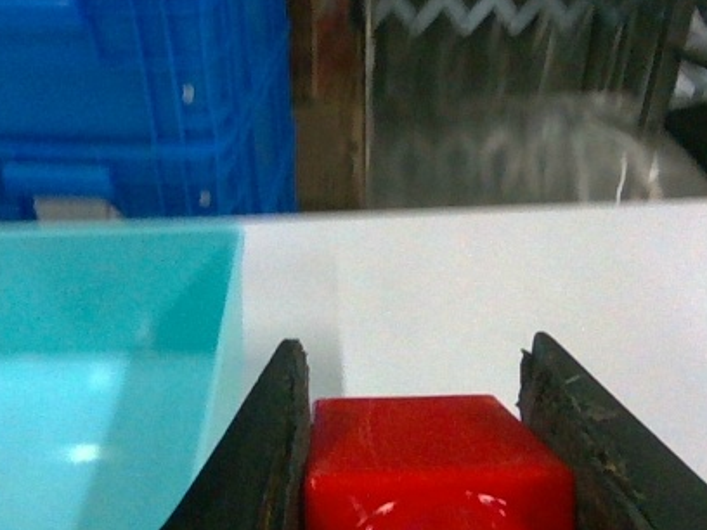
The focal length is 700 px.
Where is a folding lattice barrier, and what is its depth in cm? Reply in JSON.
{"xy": [512, 11], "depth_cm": 149.6}
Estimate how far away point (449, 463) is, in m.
0.080
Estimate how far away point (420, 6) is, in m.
1.496
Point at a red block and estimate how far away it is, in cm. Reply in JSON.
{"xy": [434, 501], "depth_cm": 7.7}
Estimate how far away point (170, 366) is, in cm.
45.4
